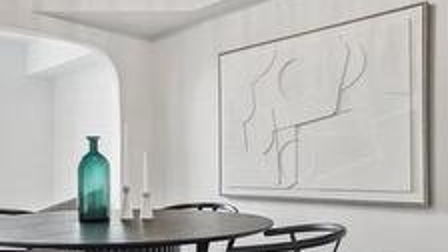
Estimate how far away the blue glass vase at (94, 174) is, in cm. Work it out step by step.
Edge pixels: (94, 135), (93, 223)
Real size ~ 37.2 cm
Size in the image = sqrt((94 - 93)**2 + (223 - 135)**2) = 88 px
Focal length ~ 500 px
Depth = focal length * real size / size in the image = 500 * 37.2 / 88 = 211.4 cm
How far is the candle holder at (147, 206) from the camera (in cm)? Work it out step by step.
Edge pixels: (144, 190), (147, 219)
Real size ~ 12.7 cm
Size in the image = sqrt((147 - 144)**2 + (219 - 190)**2) = 29 px
Depth = focal length * real size / size in the image = 500 * 12.7 / 29 = 219.0 cm
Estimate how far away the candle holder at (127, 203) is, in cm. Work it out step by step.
Edge pixels: (123, 185), (126, 220)
Real size ~ 16.6 cm
Size in the image = sqrt((126 - 123)**2 + (220 - 185)**2) = 35 px
Depth = focal length * real size / size in the image = 500 * 16.6 / 35 = 237.1 cm
